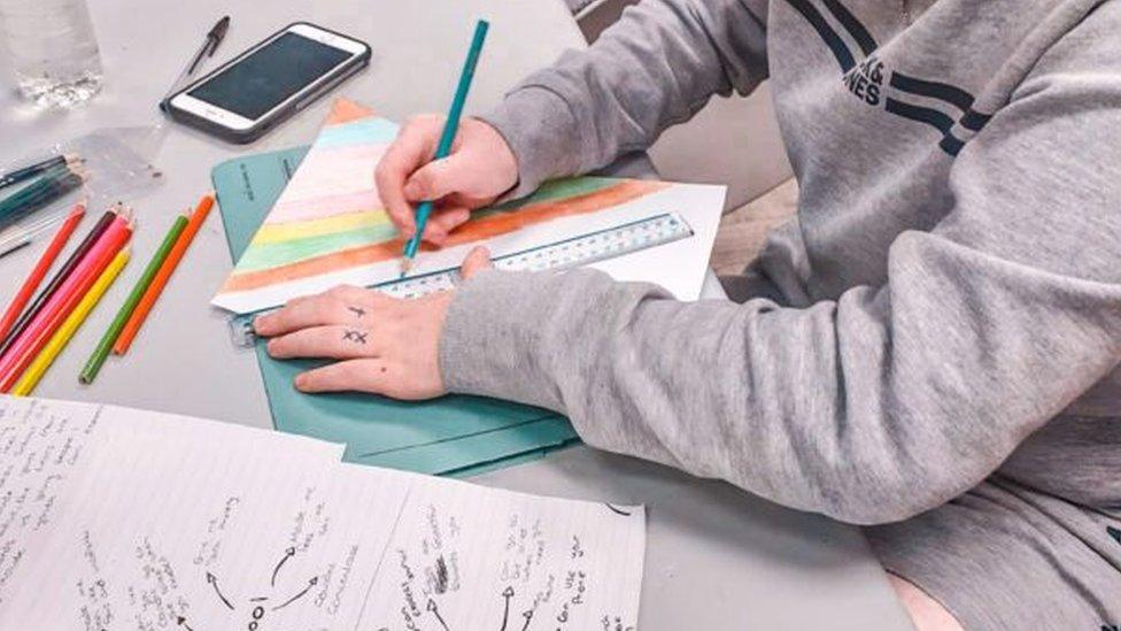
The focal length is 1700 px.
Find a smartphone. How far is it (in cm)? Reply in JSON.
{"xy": [269, 82], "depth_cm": 118.5}
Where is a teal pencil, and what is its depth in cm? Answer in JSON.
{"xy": [447, 135], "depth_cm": 110.1}
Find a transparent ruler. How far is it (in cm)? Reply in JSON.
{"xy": [526, 261], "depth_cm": 104.6}
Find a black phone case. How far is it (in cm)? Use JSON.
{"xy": [279, 114], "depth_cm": 115.9}
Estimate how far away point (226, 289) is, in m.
1.021
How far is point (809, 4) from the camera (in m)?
1.097
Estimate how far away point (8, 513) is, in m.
0.902
